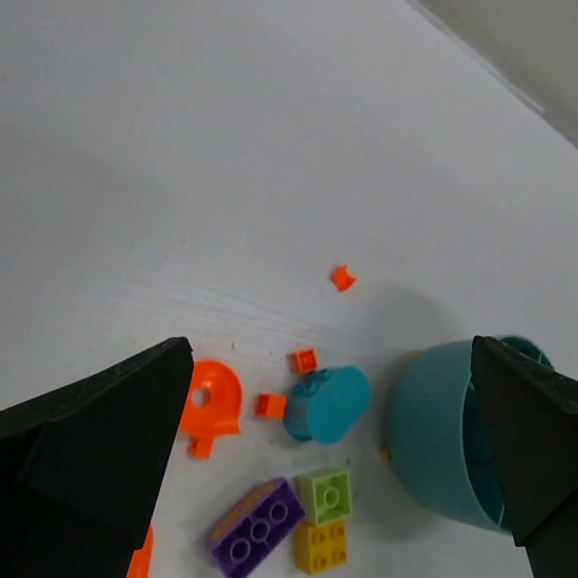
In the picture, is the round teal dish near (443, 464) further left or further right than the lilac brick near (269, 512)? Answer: right
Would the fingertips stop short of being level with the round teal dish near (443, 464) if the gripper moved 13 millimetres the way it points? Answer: yep
